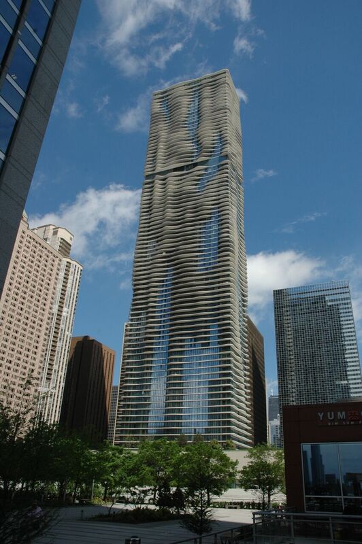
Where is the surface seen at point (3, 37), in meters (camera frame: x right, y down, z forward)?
(-7.38, -9.78, 18.97)

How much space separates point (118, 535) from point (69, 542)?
5652mm

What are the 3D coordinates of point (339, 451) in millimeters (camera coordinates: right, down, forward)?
(8731, 9933, 25156)

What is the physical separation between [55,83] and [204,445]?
56.5m

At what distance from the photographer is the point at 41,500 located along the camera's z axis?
1417 centimetres

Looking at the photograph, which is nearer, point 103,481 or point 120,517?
point 120,517

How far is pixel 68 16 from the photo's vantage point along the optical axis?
81.4ft

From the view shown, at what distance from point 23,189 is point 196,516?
79.4ft

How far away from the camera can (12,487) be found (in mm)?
13547

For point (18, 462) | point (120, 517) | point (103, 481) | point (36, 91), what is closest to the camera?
point (18, 462)

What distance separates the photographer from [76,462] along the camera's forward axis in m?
56.7

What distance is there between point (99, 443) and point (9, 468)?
5571cm

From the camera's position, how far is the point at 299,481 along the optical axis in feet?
83.7

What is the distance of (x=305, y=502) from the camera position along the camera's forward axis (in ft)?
82.4

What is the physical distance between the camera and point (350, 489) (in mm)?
23859

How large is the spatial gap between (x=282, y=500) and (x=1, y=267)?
7743 centimetres

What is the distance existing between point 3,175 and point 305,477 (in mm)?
22067

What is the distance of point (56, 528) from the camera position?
37.3m

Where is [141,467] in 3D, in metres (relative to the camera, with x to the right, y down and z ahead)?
(-4.36, 21.79, 50.78)

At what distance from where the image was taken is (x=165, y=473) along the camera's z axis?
67188 millimetres

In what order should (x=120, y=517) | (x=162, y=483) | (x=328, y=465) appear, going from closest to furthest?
(x=328, y=465)
(x=120, y=517)
(x=162, y=483)

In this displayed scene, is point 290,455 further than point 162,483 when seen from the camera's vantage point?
No

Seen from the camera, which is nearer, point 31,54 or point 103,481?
point 31,54
